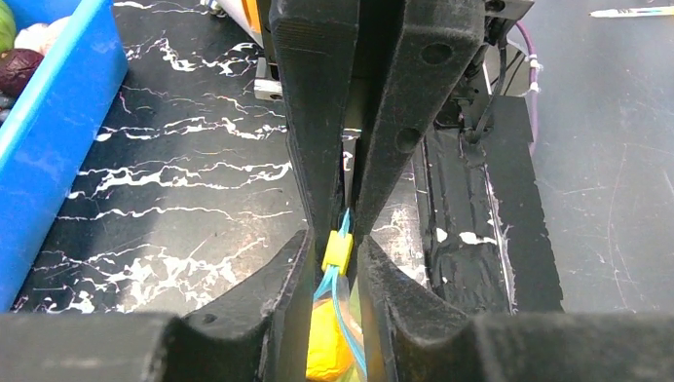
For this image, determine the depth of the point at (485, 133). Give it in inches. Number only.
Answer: 18.9
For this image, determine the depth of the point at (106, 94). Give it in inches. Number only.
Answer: 17.8
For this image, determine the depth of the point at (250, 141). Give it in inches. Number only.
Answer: 18.1
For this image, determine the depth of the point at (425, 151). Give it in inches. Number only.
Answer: 18.5
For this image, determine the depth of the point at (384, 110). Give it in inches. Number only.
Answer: 5.0
